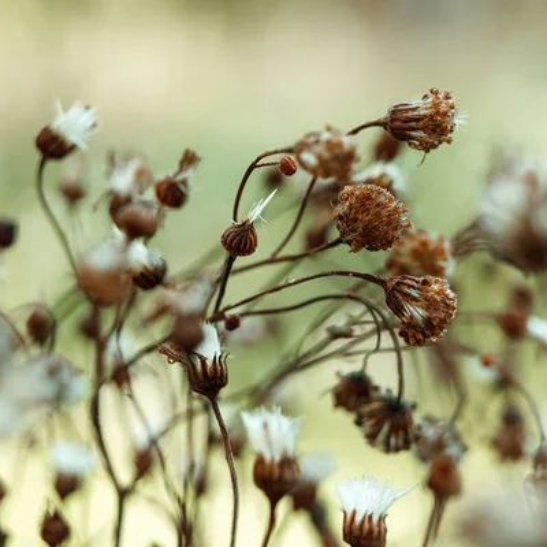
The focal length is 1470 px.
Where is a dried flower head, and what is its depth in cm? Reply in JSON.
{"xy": [272, 450], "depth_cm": 17.6}
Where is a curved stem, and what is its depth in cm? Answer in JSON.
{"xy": [54, 216], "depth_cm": 21.1}
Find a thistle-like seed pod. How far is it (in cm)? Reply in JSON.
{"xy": [369, 218], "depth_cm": 17.1}
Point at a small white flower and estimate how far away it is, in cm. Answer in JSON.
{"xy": [368, 497], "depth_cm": 17.4}
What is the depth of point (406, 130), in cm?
18.5
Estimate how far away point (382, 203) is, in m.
0.172
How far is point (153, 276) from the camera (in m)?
0.181
